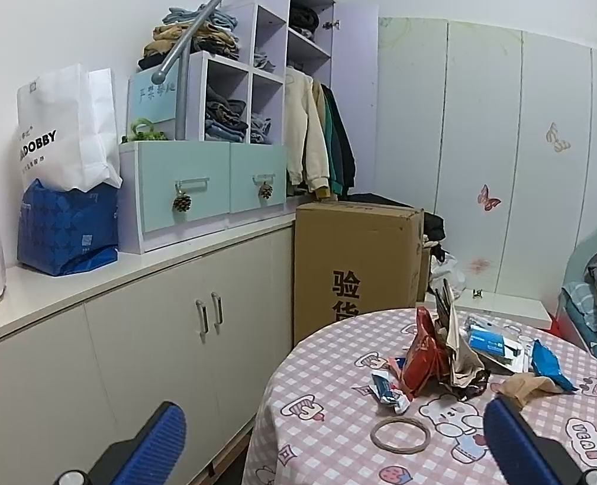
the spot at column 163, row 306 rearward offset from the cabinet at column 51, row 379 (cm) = 29.2
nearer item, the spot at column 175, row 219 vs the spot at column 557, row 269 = spot at column 175, row 219
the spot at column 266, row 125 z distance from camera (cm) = 145.2
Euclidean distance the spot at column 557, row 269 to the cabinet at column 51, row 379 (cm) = 209.5
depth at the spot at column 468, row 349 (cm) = 42.5
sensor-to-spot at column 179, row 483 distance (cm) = 87.2
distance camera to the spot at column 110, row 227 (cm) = 86.3
